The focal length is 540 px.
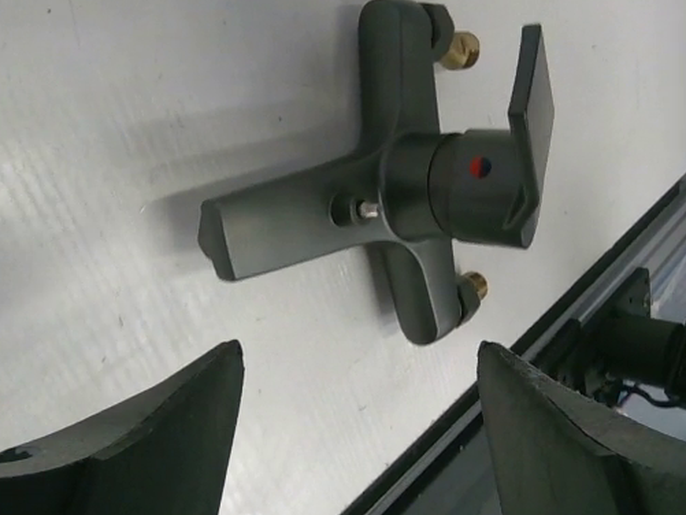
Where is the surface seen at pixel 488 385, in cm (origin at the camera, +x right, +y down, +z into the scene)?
(3.7, 3.2, 13.3)

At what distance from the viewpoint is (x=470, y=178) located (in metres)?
0.216

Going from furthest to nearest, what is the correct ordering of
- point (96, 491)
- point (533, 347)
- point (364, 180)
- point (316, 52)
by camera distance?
point (533, 347) > point (316, 52) > point (364, 180) > point (96, 491)

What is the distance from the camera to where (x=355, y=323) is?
292 millimetres

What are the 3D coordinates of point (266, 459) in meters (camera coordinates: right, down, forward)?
(-0.038, 0.100, 0.263)

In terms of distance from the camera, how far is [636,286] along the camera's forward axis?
524 mm

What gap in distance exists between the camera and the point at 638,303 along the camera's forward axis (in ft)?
1.761

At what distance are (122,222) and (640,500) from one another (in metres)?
0.194

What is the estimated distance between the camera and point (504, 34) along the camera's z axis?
0.351 metres

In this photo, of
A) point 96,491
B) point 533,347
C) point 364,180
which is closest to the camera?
point 96,491

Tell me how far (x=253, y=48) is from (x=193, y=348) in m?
0.130

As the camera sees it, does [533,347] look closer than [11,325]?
No

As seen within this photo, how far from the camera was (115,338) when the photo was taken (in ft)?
0.689

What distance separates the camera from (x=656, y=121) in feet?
1.773

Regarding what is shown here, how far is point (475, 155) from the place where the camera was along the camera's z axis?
0.217 meters

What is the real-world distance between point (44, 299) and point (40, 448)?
13.2 cm

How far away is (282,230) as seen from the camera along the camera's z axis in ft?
0.695

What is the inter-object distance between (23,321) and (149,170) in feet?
0.230

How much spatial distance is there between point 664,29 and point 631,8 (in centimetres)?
8.3

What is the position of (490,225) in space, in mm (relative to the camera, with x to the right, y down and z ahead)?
(60, -13, 218)

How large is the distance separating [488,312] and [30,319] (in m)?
0.283

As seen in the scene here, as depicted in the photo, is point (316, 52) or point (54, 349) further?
point (316, 52)

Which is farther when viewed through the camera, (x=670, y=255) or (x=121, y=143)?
(x=670, y=255)
